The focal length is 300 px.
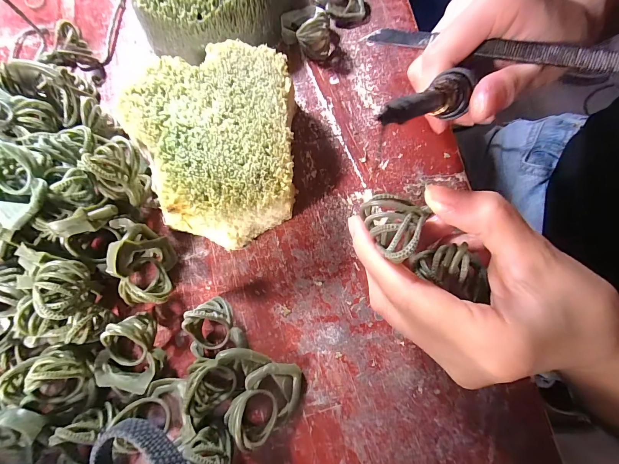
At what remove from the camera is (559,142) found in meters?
0.310

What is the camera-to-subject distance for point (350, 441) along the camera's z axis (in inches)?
6.21

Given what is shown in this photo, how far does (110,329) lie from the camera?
0.150 metres

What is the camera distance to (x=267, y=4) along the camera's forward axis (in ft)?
0.666

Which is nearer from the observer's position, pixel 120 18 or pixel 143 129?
pixel 143 129

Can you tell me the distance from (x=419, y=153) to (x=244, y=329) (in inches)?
6.21

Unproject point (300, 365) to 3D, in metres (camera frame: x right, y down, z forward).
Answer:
(-0.005, 0.075, 0.169)

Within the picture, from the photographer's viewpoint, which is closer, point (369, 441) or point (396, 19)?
point (369, 441)

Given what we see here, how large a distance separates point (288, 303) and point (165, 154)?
0.107 m

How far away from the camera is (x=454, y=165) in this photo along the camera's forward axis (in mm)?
196

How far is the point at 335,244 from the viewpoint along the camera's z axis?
0.187 meters

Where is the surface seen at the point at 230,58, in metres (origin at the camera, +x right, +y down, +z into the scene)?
(-0.046, -0.100, 0.174)

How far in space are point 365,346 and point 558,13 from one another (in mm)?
194

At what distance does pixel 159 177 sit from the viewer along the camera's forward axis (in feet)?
0.525

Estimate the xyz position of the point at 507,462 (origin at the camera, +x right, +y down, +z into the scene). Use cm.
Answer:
(10.0, 11.7, 15.3)

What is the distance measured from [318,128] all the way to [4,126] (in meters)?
0.190

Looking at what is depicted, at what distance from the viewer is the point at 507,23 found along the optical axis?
0.144 metres

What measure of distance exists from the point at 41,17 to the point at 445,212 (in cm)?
33.9

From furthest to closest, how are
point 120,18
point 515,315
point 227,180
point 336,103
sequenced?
1. point 120,18
2. point 336,103
3. point 227,180
4. point 515,315

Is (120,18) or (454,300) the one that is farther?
(120,18)

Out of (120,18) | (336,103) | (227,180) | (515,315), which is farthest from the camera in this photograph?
(120,18)

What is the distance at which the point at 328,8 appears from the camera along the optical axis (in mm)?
223

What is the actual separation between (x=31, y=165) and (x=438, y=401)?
0.247 m
